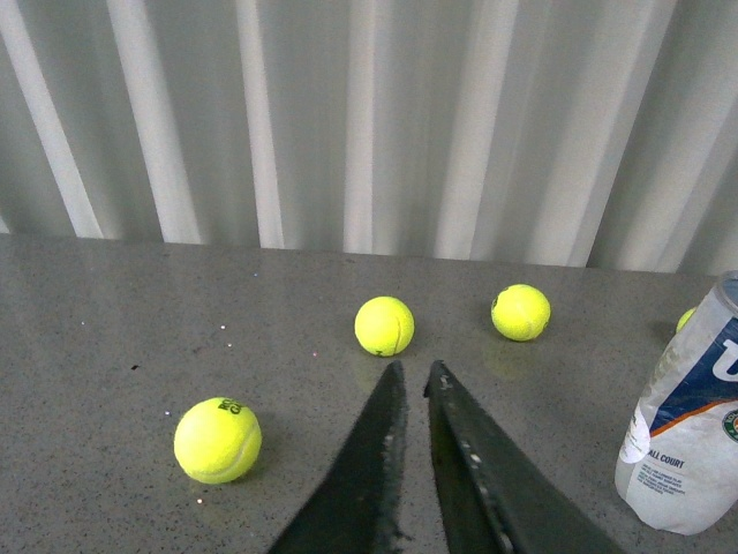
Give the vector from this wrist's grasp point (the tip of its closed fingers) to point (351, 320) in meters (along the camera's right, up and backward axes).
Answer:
(-0.031, -0.026, -0.493)

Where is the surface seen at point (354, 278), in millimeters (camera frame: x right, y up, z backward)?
(-21, 7, -685)

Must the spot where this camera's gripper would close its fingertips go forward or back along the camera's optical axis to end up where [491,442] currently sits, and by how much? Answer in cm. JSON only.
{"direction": "back", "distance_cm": 2.9}

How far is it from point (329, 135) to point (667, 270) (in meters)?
0.591

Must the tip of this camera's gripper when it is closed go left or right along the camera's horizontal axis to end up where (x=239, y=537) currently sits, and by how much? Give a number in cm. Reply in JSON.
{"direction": "left", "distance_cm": 10.7}

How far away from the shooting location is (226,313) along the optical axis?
59.5cm

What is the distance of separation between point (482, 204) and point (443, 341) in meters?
0.245

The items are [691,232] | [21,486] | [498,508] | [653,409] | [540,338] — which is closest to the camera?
[498,508]

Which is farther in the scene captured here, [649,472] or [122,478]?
[122,478]

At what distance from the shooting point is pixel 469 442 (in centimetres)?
7.3

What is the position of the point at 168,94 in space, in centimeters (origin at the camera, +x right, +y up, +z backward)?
(-27.1, 25.7, -62.1)

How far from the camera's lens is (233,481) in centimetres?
38.8

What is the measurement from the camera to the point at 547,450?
1.419ft

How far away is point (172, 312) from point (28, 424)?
200mm

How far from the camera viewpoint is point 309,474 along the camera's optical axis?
1.303ft

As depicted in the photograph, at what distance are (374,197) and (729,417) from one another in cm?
50.2

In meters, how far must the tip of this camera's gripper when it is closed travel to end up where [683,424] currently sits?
0.322

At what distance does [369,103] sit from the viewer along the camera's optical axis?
620mm

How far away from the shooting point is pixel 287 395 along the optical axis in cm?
47.8

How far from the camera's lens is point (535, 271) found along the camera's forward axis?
73.3 cm

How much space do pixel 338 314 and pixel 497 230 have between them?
308 mm

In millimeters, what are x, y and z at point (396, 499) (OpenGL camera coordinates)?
(4, -32, -69)

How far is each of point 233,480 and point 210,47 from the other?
54.3 centimetres

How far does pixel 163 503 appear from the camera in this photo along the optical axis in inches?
14.50

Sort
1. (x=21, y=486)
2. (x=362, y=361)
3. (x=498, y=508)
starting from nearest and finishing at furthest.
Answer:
(x=498, y=508), (x=21, y=486), (x=362, y=361)

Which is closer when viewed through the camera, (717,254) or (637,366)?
(637,366)
